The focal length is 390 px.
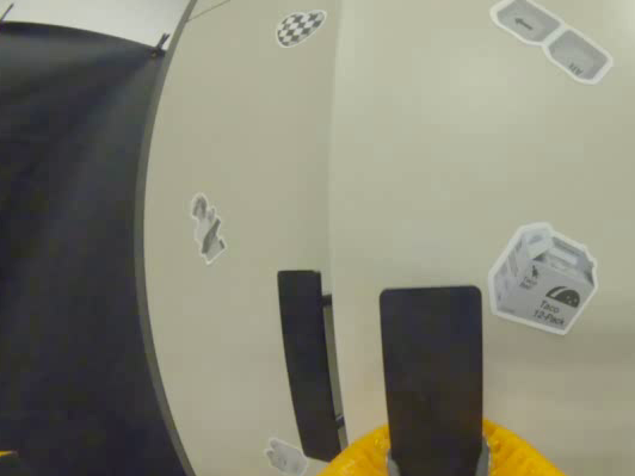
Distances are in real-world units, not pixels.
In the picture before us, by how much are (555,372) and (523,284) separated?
0.044 meters

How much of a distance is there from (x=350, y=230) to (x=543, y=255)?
0.252 feet

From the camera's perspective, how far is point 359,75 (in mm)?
156

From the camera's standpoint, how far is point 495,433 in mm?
110

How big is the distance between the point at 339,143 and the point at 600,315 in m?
0.132

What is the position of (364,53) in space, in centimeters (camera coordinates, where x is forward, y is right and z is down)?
(15.6, 1.5, -9.6)

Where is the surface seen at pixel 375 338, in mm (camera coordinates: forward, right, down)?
(146, 22, 45)

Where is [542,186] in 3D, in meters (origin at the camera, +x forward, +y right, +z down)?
(0.124, 0.082, -0.024)

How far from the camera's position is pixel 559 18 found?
0.404 ft

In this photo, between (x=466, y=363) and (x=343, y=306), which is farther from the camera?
(x=343, y=306)

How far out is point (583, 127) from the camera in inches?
4.59

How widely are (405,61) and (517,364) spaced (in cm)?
15.3

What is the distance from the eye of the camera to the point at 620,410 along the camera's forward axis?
103mm

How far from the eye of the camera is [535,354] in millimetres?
123

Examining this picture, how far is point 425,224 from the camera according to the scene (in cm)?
14.3

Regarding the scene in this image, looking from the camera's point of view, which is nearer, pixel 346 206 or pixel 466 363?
pixel 466 363

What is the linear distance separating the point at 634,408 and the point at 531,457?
0.208ft

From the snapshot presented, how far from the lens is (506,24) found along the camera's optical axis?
0.436 feet

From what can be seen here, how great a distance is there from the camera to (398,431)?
0.112 meters
